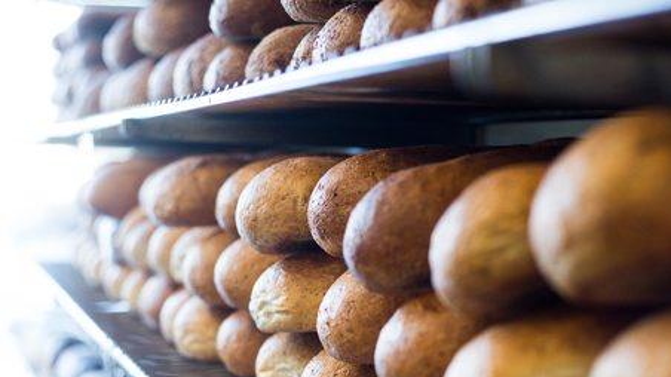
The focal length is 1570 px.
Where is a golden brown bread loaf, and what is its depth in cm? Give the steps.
Position in the image: (414, 217)
Opposite edges: (351, 269), (557, 146)
Span in pixels = √((557 − 351)² + (269 − 146)²) = 240 px
Physical span ≈ 22.4 cm
Depth = focal length × physical span ÷ span in pixels = 1570 × 22.4 ÷ 240 = 146.5 cm
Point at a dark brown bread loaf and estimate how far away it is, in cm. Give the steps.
Position in the image: (275, 51)
Opposite edges: (245, 76), (309, 24)
Span in pixels = √((309 − 245)² + (76 − 24)²) = 82 px
Physical span ≈ 10.2 cm
Depth = focal length × physical span ÷ span in pixels = 1570 × 10.2 ÷ 82 = 195.3 cm
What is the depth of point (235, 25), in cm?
205.6
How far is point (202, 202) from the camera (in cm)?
231.9
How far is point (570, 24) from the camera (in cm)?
111.4
